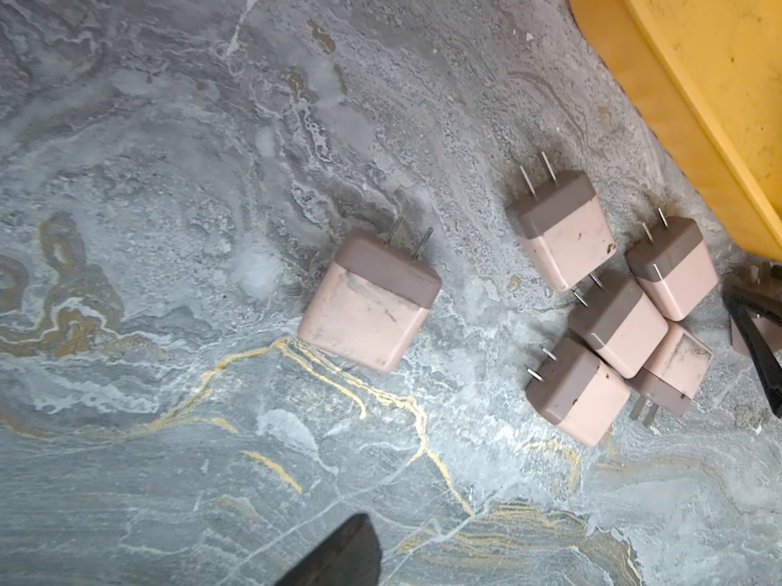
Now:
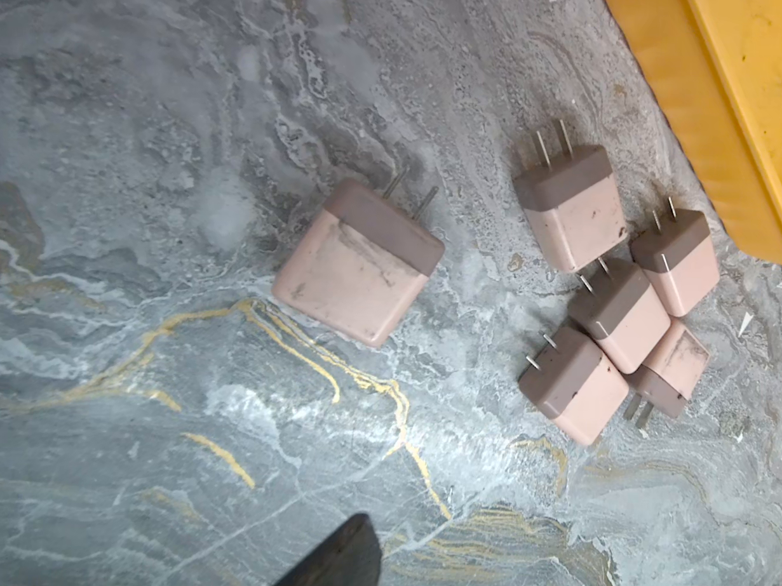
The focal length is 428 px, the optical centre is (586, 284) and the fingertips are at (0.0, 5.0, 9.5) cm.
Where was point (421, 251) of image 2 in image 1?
[419, 288]
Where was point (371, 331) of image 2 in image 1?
[382, 360]
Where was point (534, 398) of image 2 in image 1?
[538, 406]
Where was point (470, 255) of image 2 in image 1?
[470, 281]
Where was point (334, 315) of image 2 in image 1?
[350, 350]
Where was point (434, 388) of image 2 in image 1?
[448, 401]
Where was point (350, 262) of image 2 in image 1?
[359, 304]
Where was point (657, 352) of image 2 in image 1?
[656, 355]
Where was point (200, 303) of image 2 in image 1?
[244, 345]
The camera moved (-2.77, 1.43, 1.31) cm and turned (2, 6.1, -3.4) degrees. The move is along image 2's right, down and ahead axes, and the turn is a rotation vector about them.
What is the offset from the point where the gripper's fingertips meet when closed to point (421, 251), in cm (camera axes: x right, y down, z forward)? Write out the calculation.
In image 1: (419, 288)
Lens distortion: small
Corrected for the turn = (419, 288) rotated by (-2, -6.1, 3.4) degrees = (364, 292)
Shift in x = 364 - 421 = -57 px
Pixels from centre = 364 - 586 = -222 px
Depth = (focal length · move right - pixels from centre · move ahead) / shift = (428 · (-2.77) - (-222) · 1.31) / (-57) = (-1185.56 - (-290.82)) / (-57) = -894.74 / (-57) = 15.7 cm
Right of the camera = (x - centre x) · depth / focal length = (421 - 586) · 15.7 / 428 = -6.1 cm
Down from the camera = (y - centre y) · depth / focal length = (251 - 284) · 15.7 / 428 = -1.2 cm
Offset = (right, down, depth) - fingertips = (-6.1, -1.2, 15.7) - (0.0, 5.0, 9.5) = (-6.1, -6.2, 6.2) cm
Between the fingers? no
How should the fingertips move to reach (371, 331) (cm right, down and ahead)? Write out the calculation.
In image 1: (382, 360)
Lens distortion: small
Corrected for the turn = (382, 360) rotated by (-2, -6.1, 3.4) degrees = (316, 366)
Shift in x = 316 - 371 = -55 px
Pixels from centre = 316 - 586 = -270 px
Depth = (focal length · move right - pixels from centre · move ahead) / shift = (428 · (-2.77) - (-270) · 1.31) / (-55) = (-1185.56 - (-353.7)) / (-55) = -831.86 / (-55) = 15.1 cm
Right of the camera ≈ -7.5 cm
Down from the camera ≈ 1.5 cm
Offset = (right, down, depth) - fingertips = (-7.5, 1.5, 15.1) - (0.0, 5.0, 9.5) = (-7.5, -3.5, 5.6) cm
Between the fingers? no
